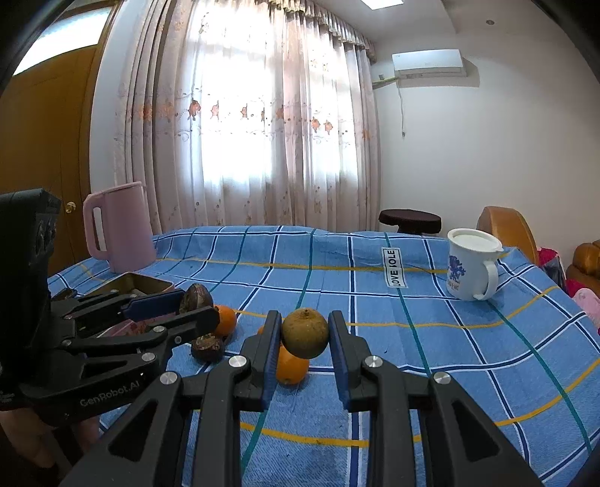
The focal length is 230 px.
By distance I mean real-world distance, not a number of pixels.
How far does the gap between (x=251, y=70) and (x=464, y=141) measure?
1996mm

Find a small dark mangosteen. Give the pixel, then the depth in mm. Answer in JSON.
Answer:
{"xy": [208, 346], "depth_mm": 211}

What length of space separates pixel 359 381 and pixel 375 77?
294.0cm

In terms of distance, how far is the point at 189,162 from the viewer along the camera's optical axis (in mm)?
1042

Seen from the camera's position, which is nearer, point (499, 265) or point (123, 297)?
point (123, 297)

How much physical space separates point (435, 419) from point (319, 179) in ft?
6.013

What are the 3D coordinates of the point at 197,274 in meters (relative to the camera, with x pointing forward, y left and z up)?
(0.432, 0.213, -0.032)

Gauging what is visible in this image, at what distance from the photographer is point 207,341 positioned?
8.58 inches

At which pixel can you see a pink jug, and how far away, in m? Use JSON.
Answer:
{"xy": [118, 228], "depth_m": 0.413}

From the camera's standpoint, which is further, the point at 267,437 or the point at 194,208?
the point at 194,208

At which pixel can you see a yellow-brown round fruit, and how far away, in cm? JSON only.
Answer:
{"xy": [306, 332], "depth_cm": 10.4}

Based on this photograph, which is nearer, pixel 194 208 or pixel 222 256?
pixel 222 256

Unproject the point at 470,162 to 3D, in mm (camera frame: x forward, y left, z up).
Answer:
(1669, -1643, 935)

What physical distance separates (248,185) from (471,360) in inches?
54.55

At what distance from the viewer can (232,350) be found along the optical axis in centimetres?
23.3

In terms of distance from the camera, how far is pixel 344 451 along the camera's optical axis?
0.119 meters

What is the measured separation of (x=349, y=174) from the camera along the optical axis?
2.027 m

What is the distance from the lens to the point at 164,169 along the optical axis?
945 mm

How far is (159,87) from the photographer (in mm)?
767

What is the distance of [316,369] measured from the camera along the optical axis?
206 mm
